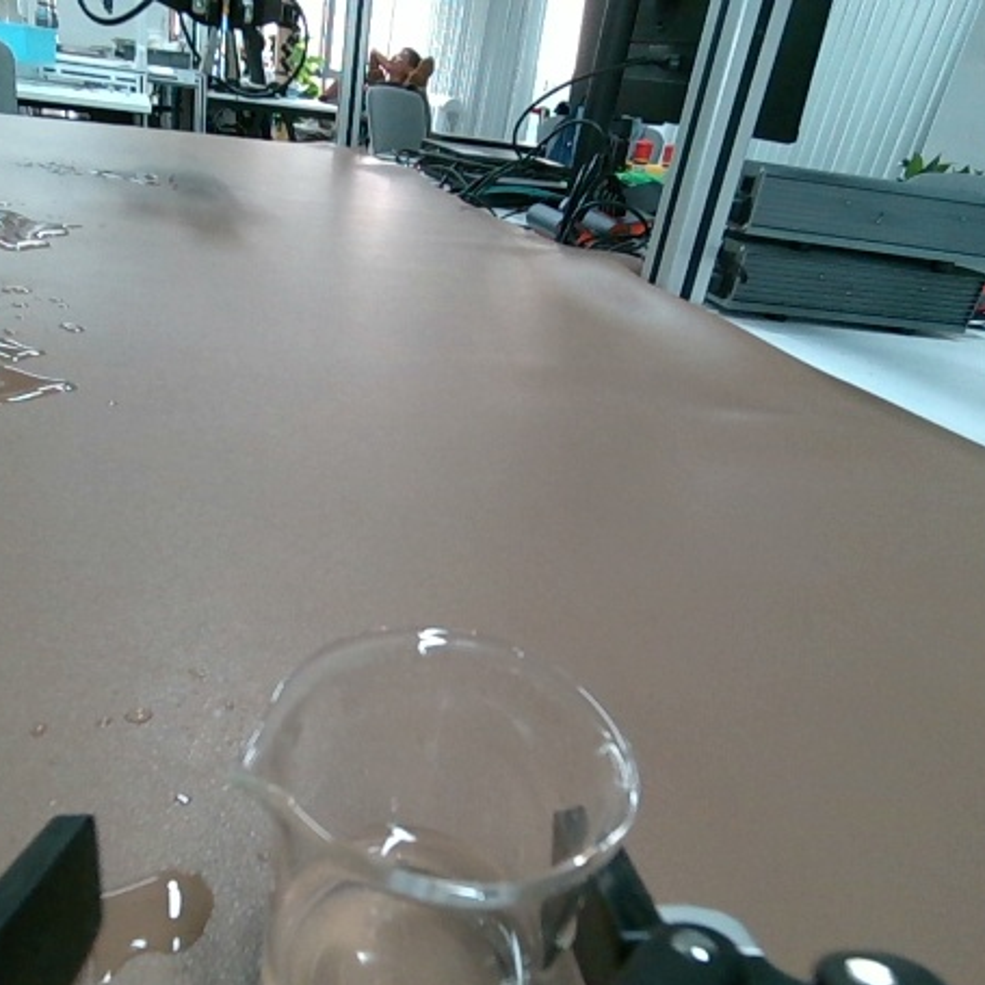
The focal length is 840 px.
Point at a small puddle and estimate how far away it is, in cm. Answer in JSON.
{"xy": [152, 912], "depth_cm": 15.2}
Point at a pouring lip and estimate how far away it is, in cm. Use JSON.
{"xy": [263, 771], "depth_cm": 17.9}
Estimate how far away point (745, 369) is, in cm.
52.3
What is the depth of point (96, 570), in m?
0.25
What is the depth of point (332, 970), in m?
0.13
